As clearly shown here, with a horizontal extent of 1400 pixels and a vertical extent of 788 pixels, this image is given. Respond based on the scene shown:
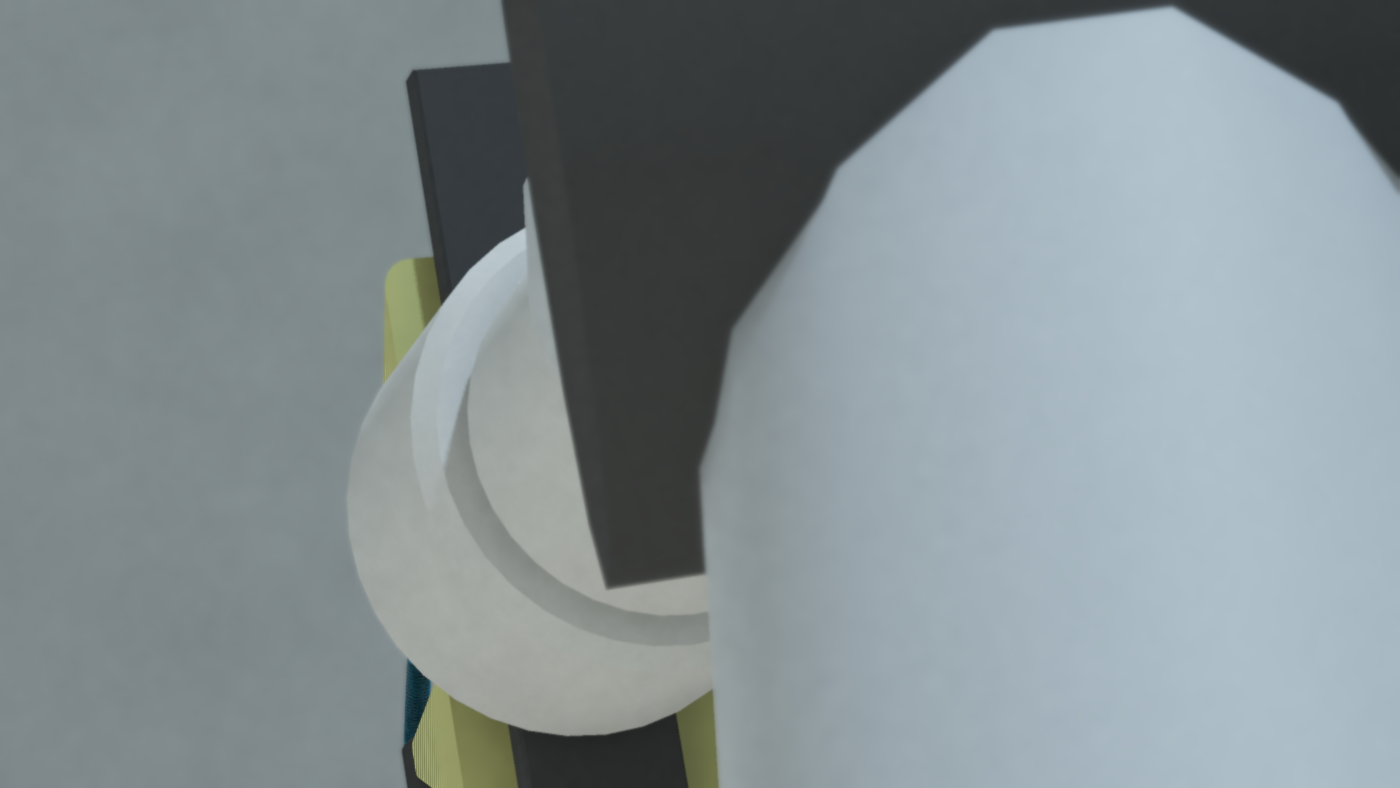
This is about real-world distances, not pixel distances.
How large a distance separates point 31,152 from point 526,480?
128.1 cm

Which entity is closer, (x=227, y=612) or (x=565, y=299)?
(x=565, y=299)

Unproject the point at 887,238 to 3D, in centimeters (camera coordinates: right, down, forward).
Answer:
(1.5, -1.3, 35.2)

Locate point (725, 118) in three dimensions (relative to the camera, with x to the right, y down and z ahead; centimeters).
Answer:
(0.2, -2.3, 35.8)

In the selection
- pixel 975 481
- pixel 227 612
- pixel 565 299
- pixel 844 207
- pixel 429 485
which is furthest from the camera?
pixel 227 612

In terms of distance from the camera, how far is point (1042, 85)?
0.355m

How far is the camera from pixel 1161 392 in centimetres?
33.5

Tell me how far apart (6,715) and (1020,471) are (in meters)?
1.374

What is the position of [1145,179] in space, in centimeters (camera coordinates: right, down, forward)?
(3.6, -1.7, 34.9)

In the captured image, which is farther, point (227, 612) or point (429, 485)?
point (227, 612)

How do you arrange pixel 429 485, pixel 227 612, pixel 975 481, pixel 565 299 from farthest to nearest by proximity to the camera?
pixel 227 612, pixel 429 485, pixel 565 299, pixel 975 481

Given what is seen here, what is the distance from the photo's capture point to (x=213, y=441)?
1.713 m

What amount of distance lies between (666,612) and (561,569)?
0.047ft

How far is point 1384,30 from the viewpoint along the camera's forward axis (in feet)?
1.188

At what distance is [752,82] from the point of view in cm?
35.8

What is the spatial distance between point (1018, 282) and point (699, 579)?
0.171 m

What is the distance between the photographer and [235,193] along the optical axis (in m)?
1.754

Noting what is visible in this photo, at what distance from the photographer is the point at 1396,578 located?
33.0 cm

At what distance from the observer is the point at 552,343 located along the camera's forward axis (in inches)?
17.88

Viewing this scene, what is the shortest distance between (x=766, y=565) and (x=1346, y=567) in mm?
47

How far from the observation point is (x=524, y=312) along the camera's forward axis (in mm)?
501

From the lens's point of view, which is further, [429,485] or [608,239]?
[429,485]
